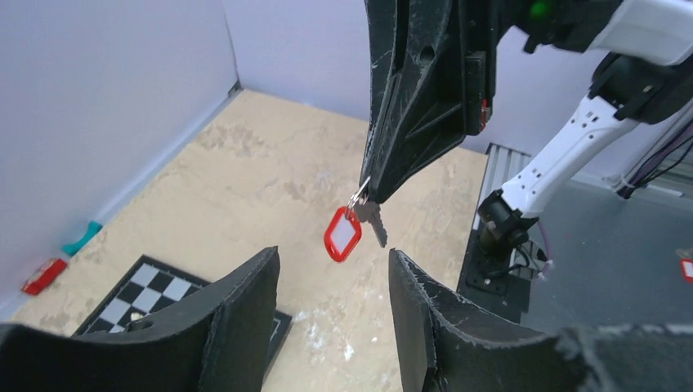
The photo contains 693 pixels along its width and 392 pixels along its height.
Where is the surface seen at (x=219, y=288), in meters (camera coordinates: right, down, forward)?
(-0.037, 0.025, 0.098)

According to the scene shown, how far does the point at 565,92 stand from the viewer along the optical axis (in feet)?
2.356

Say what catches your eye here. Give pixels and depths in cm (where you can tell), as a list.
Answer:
- key (377, 224): 21.0 cm
- keyring (359, 193)

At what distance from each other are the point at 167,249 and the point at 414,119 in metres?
0.646

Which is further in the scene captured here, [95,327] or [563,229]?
[563,229]

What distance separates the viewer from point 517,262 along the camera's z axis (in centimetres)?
65.8

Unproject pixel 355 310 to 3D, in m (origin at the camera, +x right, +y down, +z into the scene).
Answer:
(0.007, 0.196, 0.617)

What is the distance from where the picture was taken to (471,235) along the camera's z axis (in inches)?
28.13

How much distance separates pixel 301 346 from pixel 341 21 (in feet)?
2.248

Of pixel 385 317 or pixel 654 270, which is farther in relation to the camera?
pixel 654 270

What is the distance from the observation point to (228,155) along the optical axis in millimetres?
852

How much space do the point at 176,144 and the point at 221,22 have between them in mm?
342

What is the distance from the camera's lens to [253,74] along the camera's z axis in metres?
1.015

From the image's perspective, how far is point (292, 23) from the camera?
84.5 cm

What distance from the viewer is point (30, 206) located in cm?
60.7

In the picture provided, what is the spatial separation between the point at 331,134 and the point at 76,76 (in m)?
0.525

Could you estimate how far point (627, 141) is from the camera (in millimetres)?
728

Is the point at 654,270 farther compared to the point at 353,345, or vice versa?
the point at 654,270
